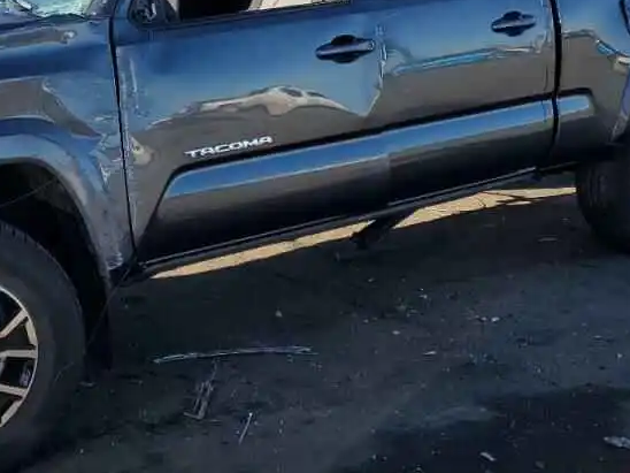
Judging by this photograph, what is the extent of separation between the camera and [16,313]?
3.61m

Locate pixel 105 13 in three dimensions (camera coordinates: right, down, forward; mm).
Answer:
(-731, -780, 3842)

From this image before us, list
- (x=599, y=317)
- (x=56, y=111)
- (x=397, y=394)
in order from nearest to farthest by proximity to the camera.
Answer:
1. (x=56, y=111)
2. (x=397, y=394)
3. (x=599, y=317)

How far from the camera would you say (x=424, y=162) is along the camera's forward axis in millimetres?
4759

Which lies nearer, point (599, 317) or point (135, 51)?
point (135, 51)

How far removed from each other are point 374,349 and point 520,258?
157 centimetres

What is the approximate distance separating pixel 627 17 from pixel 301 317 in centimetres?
209

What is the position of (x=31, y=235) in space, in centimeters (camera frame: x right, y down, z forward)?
(-101, 0, 396)

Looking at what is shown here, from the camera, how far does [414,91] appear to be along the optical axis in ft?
15.3

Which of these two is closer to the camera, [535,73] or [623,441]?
[623,441]

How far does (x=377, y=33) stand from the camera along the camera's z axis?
451 centimetres

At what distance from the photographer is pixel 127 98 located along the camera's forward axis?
3.82 m

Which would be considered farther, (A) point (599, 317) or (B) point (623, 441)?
(A) point (599, 317)

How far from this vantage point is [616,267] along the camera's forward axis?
6.00m

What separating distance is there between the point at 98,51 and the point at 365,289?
7.49ft

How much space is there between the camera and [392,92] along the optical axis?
15.0ft

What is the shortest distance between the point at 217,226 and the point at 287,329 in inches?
41.7

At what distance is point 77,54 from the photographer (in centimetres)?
372

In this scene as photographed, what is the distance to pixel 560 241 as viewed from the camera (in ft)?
21.3

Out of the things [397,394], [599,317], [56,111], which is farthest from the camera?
[599,317]

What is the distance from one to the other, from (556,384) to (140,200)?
70.4 inches

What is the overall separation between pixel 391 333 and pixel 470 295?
0.66 m

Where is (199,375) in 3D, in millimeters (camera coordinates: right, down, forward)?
(-469, 559, 4586)
